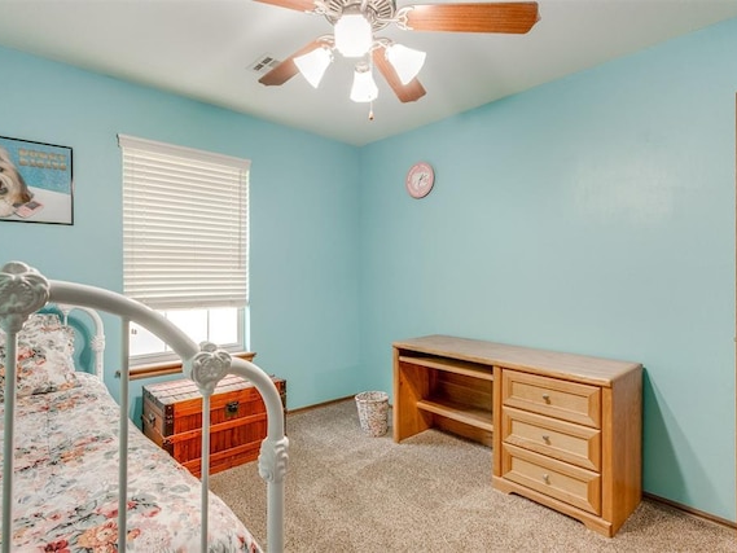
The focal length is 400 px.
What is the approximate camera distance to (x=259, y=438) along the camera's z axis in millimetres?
2529

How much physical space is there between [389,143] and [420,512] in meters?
2.80

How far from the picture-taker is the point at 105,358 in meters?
2.35

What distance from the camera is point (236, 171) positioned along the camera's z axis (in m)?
2.95

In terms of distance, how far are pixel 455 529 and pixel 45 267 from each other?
2.56 m

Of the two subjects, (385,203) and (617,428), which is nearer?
(617,428)

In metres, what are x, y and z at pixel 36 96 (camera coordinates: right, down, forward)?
(-1.84, -1.00, 2.13)

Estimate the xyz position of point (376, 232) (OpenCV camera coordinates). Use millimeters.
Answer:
(67, -403, 3629)

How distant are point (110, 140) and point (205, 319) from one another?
1321mm

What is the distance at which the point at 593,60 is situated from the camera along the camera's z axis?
2.25 metres

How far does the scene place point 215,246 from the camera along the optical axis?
2850mm

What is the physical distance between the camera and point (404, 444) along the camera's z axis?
2757mm

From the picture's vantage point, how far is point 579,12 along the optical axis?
72.5 inches

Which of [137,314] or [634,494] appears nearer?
[137,314]

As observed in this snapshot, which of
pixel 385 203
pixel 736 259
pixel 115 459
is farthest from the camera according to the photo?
pixel 385 203

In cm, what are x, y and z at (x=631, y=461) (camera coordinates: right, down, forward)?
(131, 92, 201)

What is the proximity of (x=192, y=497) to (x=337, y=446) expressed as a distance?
1872 mm

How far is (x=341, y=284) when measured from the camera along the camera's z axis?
364cm

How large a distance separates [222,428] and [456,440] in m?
1.60

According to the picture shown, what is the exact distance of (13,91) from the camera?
2.07 meters

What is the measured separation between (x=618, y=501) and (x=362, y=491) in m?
1.23

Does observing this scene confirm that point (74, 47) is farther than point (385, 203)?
No

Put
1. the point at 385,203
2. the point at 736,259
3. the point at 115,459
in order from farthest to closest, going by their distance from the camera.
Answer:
the point at 385,203 > the point at 736,259 > the point at 115,459
